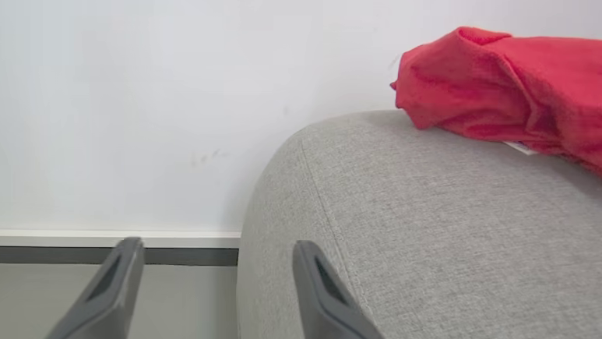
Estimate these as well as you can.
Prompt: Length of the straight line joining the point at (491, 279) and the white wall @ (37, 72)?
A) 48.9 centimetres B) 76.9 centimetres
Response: A

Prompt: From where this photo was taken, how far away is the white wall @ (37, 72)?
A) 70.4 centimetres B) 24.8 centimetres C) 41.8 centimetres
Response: C

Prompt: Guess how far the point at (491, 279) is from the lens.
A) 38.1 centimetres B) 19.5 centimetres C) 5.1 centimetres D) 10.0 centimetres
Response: B

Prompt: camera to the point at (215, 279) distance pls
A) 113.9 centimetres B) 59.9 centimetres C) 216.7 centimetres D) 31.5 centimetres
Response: B

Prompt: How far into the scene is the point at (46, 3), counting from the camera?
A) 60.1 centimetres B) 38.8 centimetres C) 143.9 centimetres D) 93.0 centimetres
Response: B

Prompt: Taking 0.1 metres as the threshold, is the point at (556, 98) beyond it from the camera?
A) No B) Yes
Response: B

